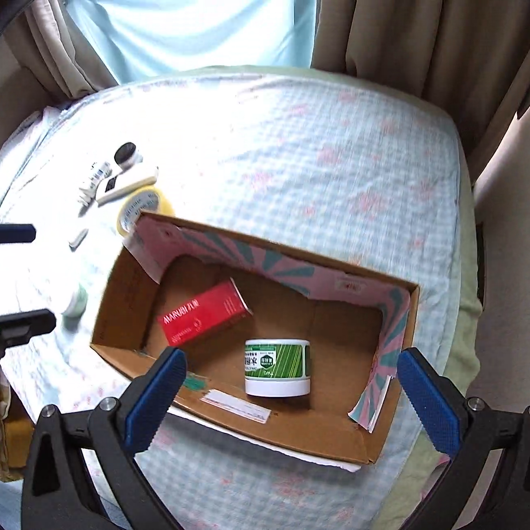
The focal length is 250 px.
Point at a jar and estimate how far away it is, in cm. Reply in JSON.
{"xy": [277, 367], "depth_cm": 22.5}
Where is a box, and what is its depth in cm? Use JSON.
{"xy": [408, 326], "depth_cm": 19.8}
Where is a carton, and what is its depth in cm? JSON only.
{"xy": [204, 318], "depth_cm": 26.8}
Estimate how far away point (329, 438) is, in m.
0.194
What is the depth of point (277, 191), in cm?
35.9
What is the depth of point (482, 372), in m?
0.381
